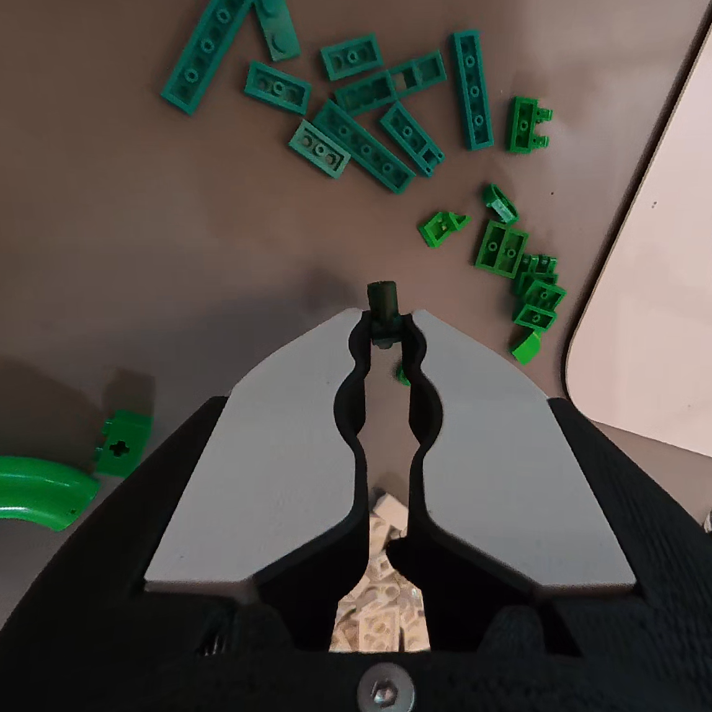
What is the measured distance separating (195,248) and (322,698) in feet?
0.384

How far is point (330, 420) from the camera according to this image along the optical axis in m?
0.091

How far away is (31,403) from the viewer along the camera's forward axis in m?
0.140

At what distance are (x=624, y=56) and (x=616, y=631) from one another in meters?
0.181

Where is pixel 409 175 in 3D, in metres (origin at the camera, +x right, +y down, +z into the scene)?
(0.017, -0.053, 0.146)

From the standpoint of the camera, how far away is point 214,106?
131 mm

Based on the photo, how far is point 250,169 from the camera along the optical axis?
0.453 ft

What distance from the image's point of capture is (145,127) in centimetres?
12.8

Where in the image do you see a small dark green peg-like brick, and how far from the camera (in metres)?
[384,304], 0.127 metres

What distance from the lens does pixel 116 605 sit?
64mm

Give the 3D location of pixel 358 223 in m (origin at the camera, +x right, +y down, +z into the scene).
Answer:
(0.002, -0.040, 0.151)

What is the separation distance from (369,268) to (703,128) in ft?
0.456

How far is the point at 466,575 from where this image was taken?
0.223 feet

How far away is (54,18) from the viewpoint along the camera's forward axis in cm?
11.7
